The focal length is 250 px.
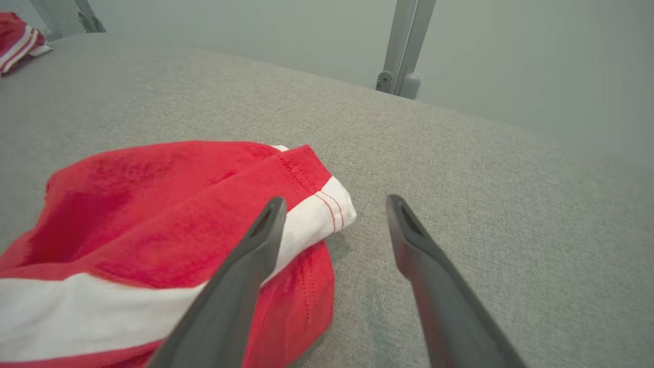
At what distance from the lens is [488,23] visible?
46.9 cm

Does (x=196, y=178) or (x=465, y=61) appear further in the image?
(x=465, y=61)

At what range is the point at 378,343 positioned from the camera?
149mm

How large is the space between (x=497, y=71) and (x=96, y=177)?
66.6 cm

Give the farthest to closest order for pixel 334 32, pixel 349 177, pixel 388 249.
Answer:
pixel 334 32, pixel 349 177, pixel 388 249

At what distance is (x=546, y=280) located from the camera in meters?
0.177

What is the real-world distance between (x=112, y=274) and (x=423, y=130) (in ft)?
0.923

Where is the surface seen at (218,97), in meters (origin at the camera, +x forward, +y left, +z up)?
(0.289, 0.124, 0.098)

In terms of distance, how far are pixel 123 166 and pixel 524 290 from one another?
277 mm

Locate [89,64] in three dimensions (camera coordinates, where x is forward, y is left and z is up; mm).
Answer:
(335, 329, 165)

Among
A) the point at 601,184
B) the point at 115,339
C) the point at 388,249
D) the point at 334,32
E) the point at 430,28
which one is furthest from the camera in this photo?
the point at 334,32

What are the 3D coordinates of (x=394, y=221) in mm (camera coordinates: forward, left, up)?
(94, -25, -15)

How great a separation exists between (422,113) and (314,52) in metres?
0.435

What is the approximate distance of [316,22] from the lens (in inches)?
22.69

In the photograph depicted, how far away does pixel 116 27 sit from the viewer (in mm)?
795

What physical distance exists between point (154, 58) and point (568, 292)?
0.520 meters

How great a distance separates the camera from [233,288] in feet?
0.219

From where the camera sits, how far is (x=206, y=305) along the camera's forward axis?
60mm

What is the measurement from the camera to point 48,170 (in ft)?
0.709

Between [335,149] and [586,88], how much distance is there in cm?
58.3

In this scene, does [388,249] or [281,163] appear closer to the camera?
[281,163]

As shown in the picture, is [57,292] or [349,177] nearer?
[57,292]

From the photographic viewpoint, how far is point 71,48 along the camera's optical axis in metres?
0.372
